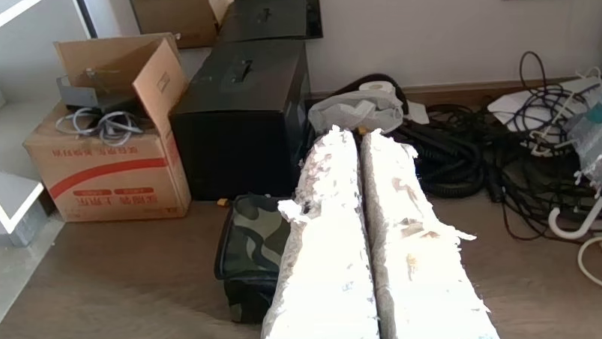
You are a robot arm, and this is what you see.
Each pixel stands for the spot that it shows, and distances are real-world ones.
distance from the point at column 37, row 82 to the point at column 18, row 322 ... 78 centimeters
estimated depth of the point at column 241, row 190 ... 116 centimeters
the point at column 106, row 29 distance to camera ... 138 centimeters
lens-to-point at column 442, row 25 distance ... 130 centimeters
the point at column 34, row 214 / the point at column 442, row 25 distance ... 115 centimeters
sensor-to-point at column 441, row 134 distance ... 122 centimeters
